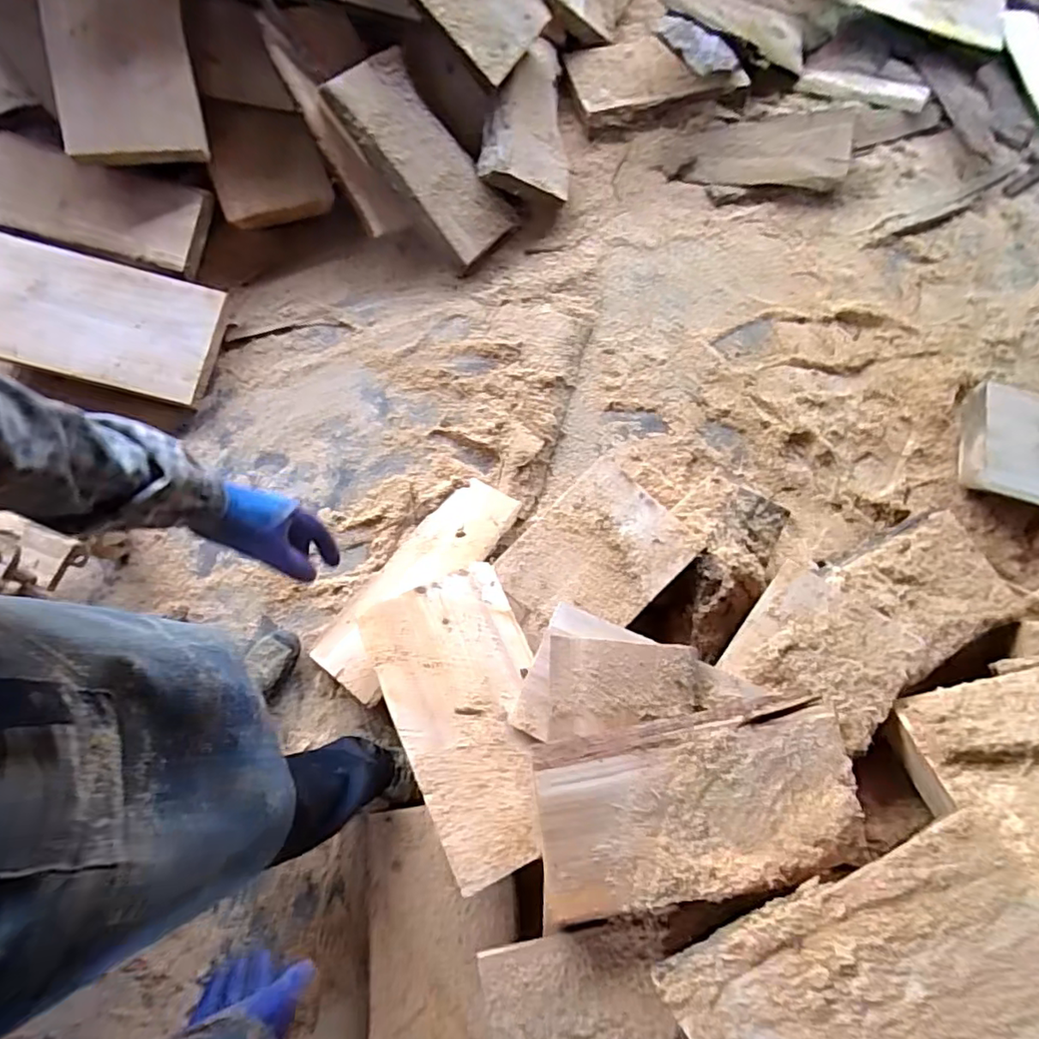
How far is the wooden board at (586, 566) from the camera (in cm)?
115.3
